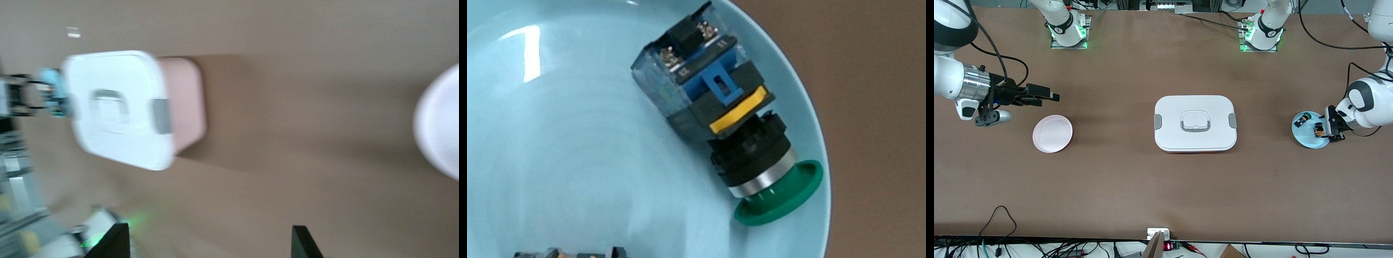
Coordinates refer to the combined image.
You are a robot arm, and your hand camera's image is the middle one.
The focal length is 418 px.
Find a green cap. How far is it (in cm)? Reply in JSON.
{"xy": [781, 196], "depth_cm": 15.5}
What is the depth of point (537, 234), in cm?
17.0
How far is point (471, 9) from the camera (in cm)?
15.1
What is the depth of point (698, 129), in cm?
15.2
